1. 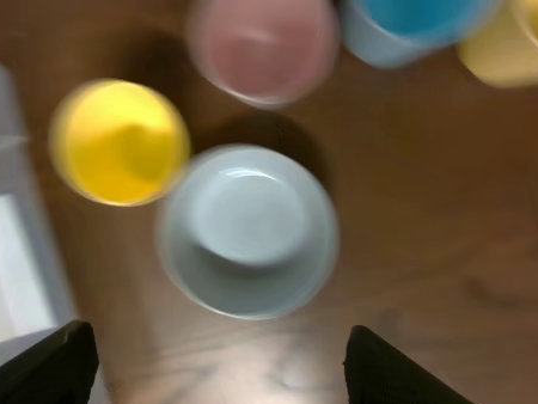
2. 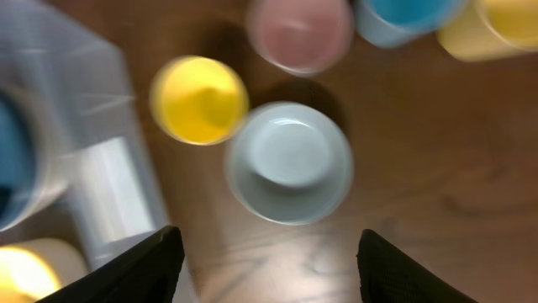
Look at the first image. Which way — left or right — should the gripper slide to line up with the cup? right
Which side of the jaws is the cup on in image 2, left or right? right
